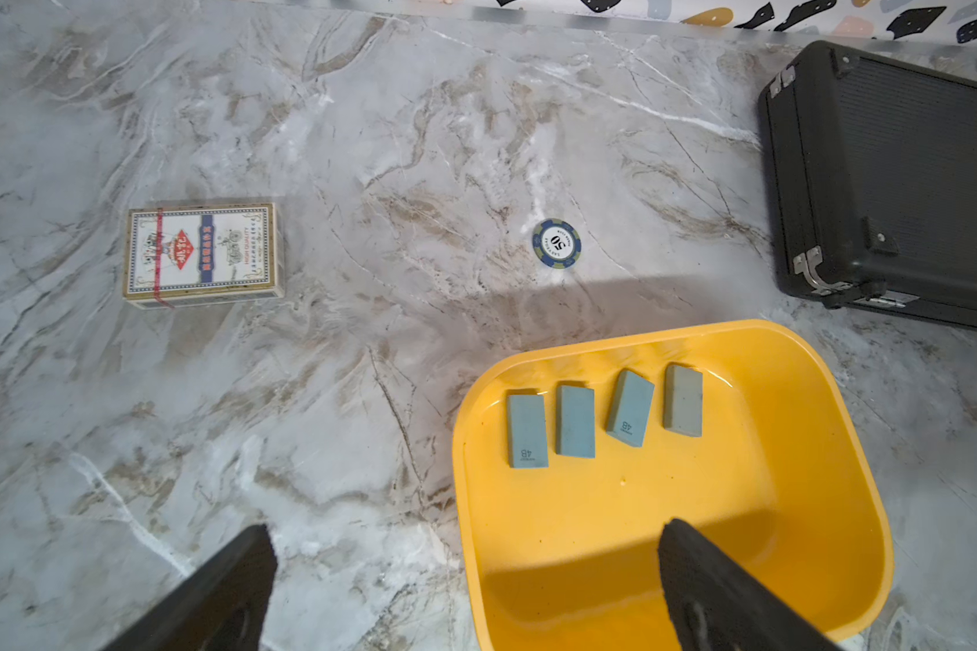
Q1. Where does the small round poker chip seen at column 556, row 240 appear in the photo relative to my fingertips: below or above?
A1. Above.

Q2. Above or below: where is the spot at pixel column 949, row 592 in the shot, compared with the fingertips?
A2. Below.

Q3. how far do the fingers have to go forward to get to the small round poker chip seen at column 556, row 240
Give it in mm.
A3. Roughly 242 mm.

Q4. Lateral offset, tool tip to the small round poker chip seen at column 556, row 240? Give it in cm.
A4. Right: 7.1 cm.

